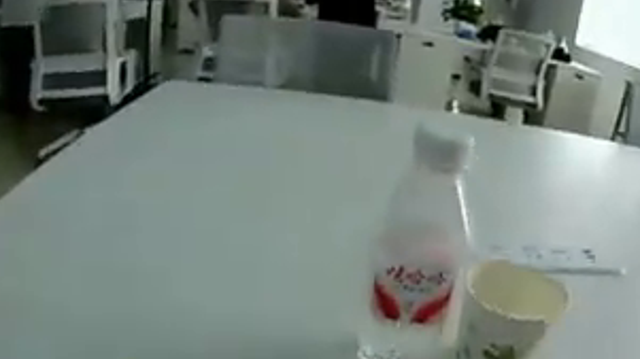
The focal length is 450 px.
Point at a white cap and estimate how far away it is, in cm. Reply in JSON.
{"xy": [443, 151], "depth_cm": 22.8}
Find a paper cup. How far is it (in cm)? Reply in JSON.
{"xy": [490, 336], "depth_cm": 26.8}
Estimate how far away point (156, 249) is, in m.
0.377
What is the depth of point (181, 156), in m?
0.569
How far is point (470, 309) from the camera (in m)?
0.272
